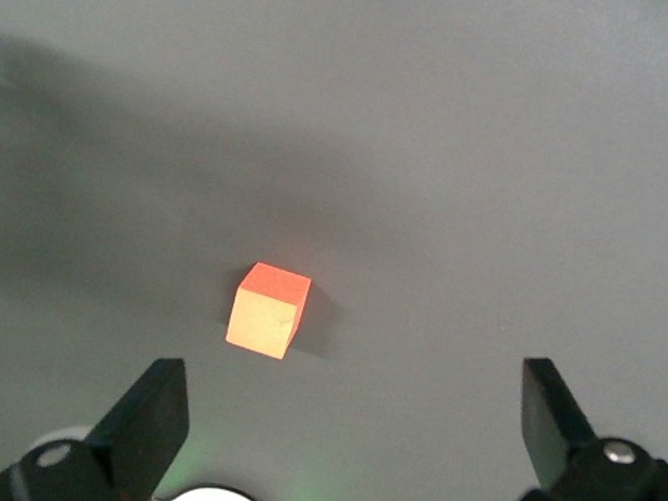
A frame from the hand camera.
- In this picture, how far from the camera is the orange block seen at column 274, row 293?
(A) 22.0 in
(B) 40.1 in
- (A) 22.0 in
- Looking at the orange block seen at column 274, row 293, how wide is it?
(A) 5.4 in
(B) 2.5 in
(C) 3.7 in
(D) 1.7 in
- (B) 2.5 in
